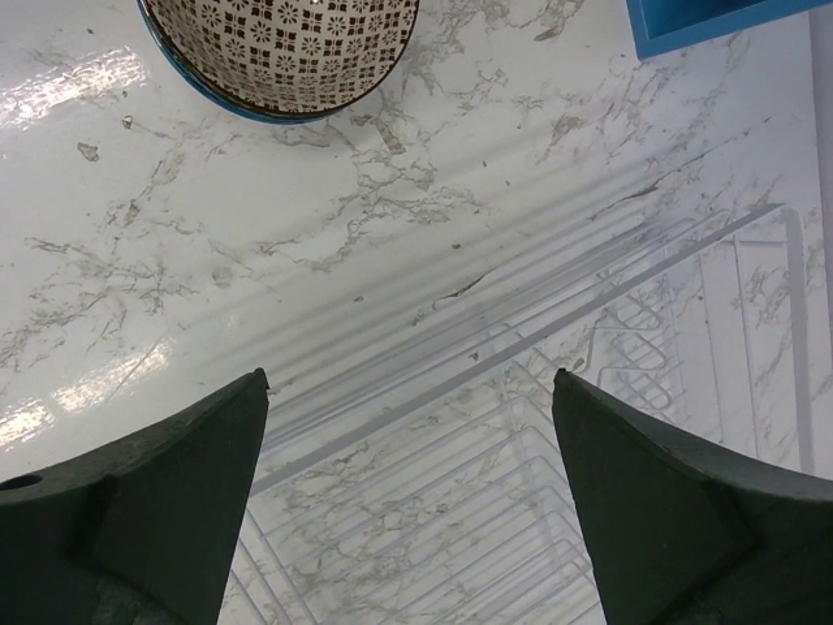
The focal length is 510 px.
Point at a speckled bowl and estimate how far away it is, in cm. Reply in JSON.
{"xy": [279, 61], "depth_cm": 25.2}
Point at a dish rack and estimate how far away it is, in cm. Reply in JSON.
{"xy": [411, 501], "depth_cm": 39.2}
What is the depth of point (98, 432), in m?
0.30
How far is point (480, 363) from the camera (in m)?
0.39
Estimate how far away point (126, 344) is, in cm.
29.2
